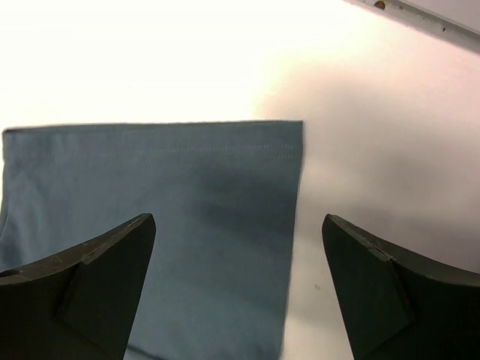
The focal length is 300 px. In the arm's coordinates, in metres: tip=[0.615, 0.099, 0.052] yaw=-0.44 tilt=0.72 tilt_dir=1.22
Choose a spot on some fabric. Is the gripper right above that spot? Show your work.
Fabric: at (217, 184)
Spot straight below the gripper: (243, 201)
Offset right in the image ≈ -0.016 m
Offset up in the image ≈ 0.011 m
Image right, in the arm's axes = (cos(yaw), sin(yaw)) = (cos(-0.44), sin(-0.44)) = (0.905, -0.426)
Image up, in the arm's axes = (-sin(yaw), cos(yaw)) = (0.426, 0.905)
Move = offset right × image right + offset up × image up = -0.016 × (0.905, -0.426) + 0.011 × (0.426, 0.905) = (-0.010, 0.017) m
New position = tip + move = (0.615, 0.099) + (-0.010, 0.017) = (0.605, 0.116) m
Distance to move = √((-0.010)² + 0.017²) = 0.01972 m
Lined up (within 0.02 m)? 0.01972 < 0.02, so yes
